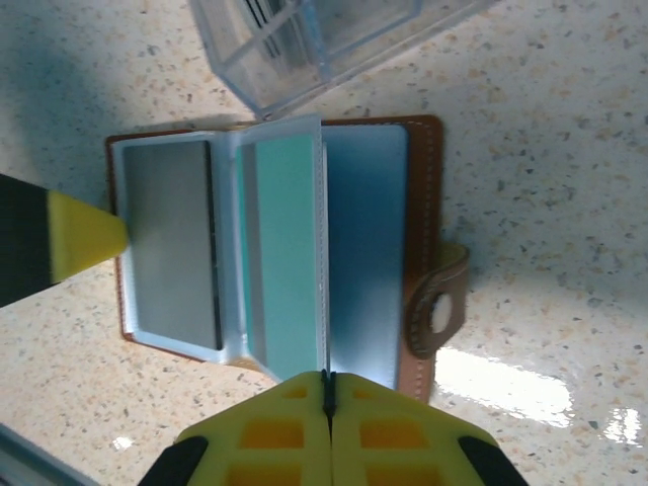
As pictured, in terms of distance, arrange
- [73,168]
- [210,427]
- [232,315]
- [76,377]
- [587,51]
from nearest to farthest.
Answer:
[210,427]
[587,51]
[232,315]
[73,168]
[76,377]

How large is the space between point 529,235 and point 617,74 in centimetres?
4.9

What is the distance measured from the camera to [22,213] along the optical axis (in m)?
0.143

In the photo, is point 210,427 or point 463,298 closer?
point 210,427

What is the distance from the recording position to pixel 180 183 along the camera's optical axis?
16.3 centimetres

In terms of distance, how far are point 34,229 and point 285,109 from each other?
0.337 feet

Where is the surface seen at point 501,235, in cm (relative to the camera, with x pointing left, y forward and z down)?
(-5.6, 12.6, -0.4)

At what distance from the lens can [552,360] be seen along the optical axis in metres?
0.126

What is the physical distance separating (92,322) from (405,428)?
0.213 m

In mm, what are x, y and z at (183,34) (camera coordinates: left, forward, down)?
(59, 163, -88)

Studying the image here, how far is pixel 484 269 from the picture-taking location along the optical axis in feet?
0.426

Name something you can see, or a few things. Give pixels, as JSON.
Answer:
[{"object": "clear tray", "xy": [334, 52]}]

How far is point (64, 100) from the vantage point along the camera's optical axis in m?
0.202

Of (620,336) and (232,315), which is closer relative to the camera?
(620,336)

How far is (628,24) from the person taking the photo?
0.104 m

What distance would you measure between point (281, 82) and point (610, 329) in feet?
0.449

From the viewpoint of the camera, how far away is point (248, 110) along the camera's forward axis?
15.7 centimetres

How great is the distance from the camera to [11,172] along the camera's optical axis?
23.3 centimetres
